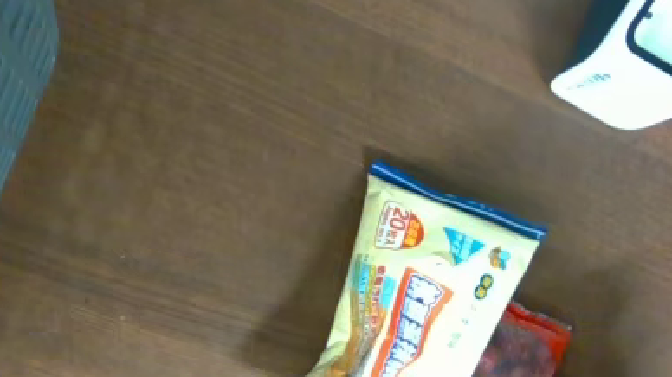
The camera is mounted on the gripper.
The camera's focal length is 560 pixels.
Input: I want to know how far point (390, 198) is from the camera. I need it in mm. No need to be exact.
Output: about 429 millimeters
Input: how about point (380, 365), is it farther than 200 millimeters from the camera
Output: yes
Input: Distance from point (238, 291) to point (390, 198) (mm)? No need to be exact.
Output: about 135 millimeters
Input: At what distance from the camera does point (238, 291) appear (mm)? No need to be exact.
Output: about 422 millimeters
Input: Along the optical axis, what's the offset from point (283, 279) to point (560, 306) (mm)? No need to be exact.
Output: about 68 millimeters
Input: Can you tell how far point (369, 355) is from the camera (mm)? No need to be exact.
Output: about 410 millimeters
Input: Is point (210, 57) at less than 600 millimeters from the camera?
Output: yes
